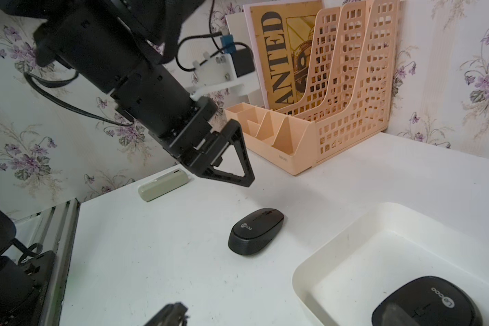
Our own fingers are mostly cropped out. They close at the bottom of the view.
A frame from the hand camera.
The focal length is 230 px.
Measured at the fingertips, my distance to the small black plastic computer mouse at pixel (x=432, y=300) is 0.199 metres.
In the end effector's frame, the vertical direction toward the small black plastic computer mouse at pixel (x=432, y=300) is down.
